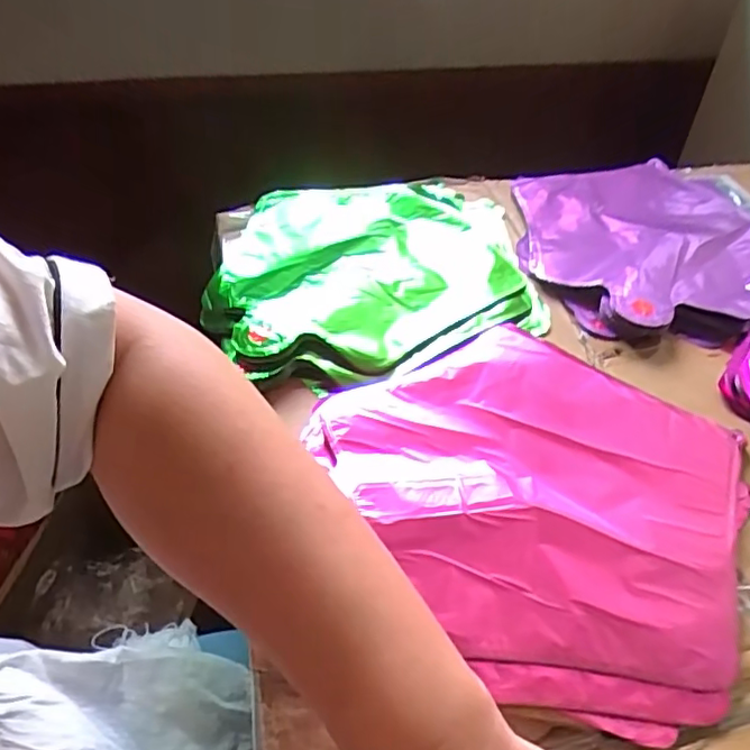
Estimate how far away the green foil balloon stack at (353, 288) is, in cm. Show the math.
Endpoints: (200, 320), (511, 241)
Physical size ≈ 25.8 cm
Size in the image = √((511 − 200)² + (320 − 241)²) = 321 px
Focal length ≈ 630 px
Depth = focal length × physical size / size in the image = 630 × 25.8 / 321 = 50.6 cm
